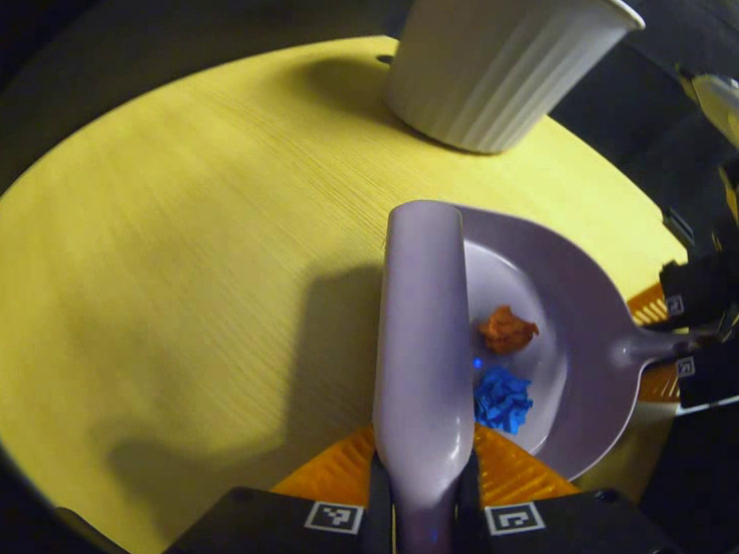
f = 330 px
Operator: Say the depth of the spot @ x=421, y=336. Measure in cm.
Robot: 11.1
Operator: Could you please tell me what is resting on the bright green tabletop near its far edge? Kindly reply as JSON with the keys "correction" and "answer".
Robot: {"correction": "The tabletop is yellow, not green.", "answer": "A whitish ribbed cup"}
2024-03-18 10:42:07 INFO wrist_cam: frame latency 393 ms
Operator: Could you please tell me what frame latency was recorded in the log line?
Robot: 393 ms
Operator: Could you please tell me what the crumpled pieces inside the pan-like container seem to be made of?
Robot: They seem to be made of crumpled paper.
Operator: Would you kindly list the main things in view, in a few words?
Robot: Ribbed cup, purplish pan-like container, crumpled pieces, purplish handheld tool, yellow round table, robot grippers.
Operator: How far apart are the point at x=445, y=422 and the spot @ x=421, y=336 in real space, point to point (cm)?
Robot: 3.6
